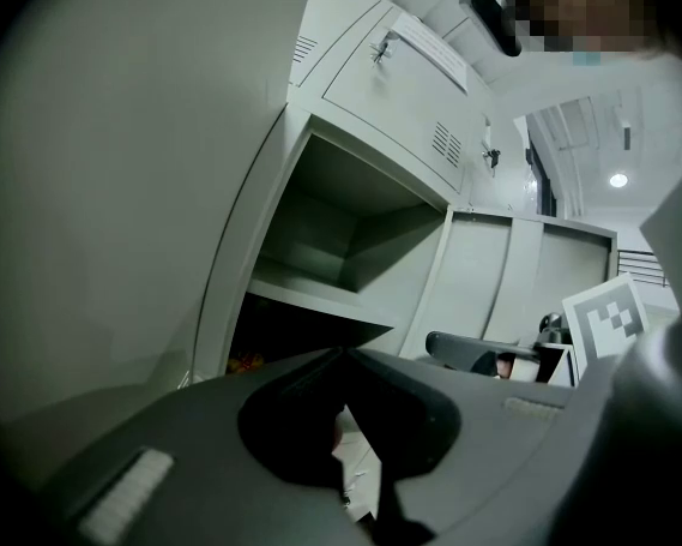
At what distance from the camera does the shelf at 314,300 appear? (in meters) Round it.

0.26 meters

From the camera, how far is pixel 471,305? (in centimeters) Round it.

22 centimeters

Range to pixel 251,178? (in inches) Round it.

6 inches

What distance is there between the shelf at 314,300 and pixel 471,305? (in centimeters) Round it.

22 centimeters

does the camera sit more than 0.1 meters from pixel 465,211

yes

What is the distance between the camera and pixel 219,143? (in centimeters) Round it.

10 centimeters

